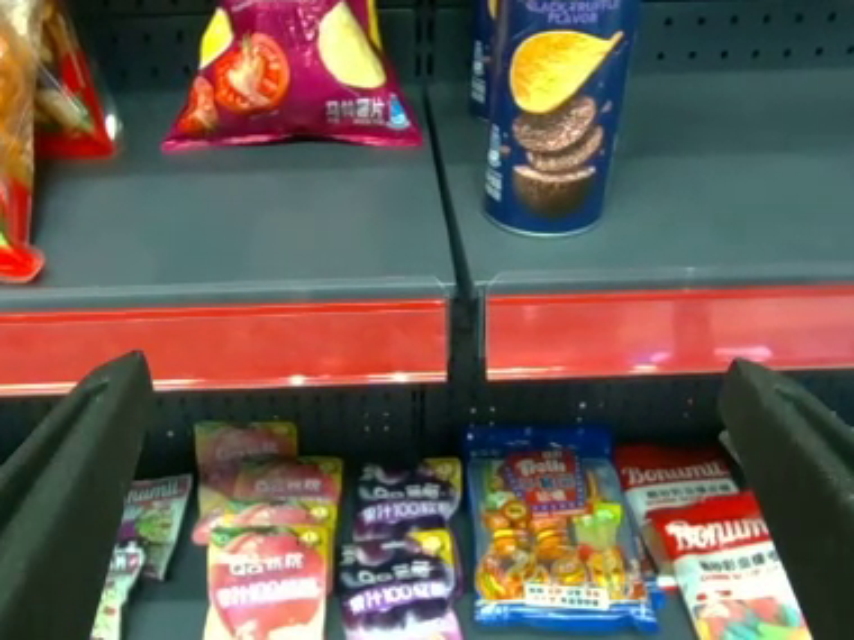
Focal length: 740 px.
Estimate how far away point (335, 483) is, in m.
0.769
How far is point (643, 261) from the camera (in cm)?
36.7
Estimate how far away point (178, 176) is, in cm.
45.8
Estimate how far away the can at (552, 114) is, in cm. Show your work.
Physical size ≈ 6.3 cm
Edges: (488, 110), (618, 119)
Size in pixels = √((618 − 488)² + (119 − 110)²) = 130 px
Depth = focal length × physical size / size in pixels = 740 × 6.3 / 130 = 35.9 cm
